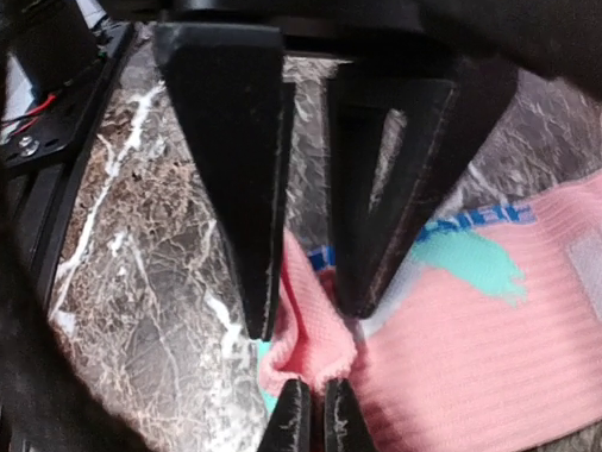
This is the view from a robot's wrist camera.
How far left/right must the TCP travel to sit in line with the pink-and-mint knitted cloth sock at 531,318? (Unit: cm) From here, 6.6 cm right.
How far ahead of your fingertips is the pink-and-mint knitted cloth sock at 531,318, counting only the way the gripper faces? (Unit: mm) 19 mm from the fingertips.
